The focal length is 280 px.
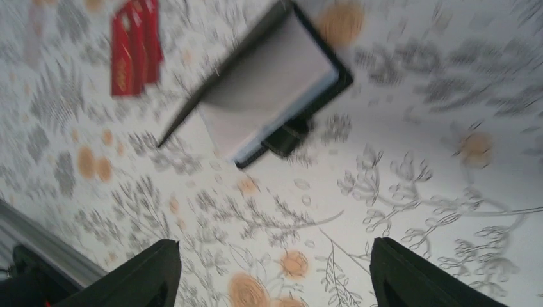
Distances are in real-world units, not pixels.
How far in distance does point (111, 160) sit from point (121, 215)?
6.2 centimetres

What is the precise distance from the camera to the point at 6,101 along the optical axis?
450 millimetres

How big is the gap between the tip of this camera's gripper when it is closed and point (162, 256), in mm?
37

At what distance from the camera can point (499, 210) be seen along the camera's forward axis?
0.136 meters

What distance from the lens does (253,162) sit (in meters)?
0.210

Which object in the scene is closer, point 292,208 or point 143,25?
point 292,208

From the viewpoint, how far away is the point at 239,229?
0.220m

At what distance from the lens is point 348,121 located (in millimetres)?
172

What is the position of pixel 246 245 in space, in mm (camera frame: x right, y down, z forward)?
(-20, 71, 217)

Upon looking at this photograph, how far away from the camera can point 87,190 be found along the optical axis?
33.6 cm

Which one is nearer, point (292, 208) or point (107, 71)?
point (292, 208)

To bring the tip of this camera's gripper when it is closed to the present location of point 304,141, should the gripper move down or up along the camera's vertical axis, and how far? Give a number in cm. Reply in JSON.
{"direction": "up", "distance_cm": 4.4}

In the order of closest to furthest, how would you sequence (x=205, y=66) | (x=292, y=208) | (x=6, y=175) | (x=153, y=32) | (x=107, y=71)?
(x=292, y=208) < (x=205, y=66) < (x=153, y=32) < (x=107, y=71) < (x=6, y=175)

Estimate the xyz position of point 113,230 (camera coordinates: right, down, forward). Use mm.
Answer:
(-182, 85, 312)

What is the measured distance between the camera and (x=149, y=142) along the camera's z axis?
10.65 inches

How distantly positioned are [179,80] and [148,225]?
0.148 m

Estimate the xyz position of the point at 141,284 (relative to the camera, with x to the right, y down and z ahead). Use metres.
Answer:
(-0.034, 0.034, 0.071)

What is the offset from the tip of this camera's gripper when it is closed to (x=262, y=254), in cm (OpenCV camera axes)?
(-0.9, 4.2, 11.5)

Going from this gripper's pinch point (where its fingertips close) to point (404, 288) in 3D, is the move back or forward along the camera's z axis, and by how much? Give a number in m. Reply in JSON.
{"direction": "back", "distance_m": 0.022}

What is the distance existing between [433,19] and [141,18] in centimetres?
25.3

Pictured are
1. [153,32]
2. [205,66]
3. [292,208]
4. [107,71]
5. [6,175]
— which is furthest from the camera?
[6,175]

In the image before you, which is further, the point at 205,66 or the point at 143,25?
the point at 143,25

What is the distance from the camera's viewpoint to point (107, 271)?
0.322 m

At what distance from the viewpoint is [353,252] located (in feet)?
0.574

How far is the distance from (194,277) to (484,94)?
254mm

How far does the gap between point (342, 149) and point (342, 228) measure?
0.166 feet
